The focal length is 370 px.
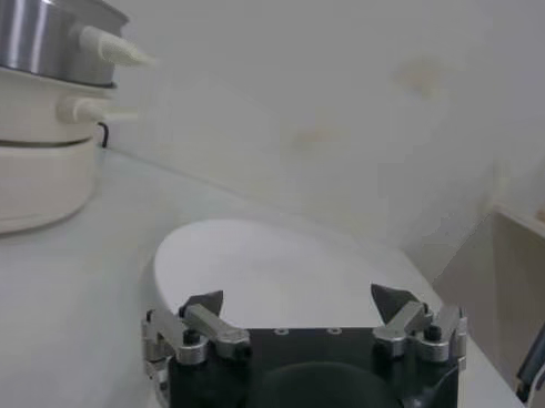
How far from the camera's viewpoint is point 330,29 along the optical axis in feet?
2.102

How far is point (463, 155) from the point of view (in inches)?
27.50

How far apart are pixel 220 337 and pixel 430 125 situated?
654 mm

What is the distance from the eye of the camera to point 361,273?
529mm

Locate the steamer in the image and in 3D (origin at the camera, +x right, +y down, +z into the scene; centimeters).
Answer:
[3,166], at (-22.1, -3.1, 30.5)

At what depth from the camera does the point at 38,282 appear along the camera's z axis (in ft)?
0.985

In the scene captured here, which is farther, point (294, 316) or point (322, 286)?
point (322, 286)

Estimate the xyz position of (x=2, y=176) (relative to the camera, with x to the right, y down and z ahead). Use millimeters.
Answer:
(-224, -22, 308)

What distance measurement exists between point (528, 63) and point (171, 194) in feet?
2.213

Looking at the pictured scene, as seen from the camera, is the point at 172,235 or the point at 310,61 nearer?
the point at 172,235

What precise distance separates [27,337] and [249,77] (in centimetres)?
54.0

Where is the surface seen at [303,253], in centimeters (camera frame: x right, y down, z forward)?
(4.4, 6.9, 50.9)

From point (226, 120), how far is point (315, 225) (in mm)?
261

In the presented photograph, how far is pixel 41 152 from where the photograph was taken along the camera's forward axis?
12.85 inches

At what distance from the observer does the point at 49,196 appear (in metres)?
0.353

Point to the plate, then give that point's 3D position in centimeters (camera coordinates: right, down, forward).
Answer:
[291, 266], at (2.5, 8.1, 47.3)

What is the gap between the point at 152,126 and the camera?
68.5 cm

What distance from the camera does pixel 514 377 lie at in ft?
2.589

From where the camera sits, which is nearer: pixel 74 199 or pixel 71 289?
pixel 71 289
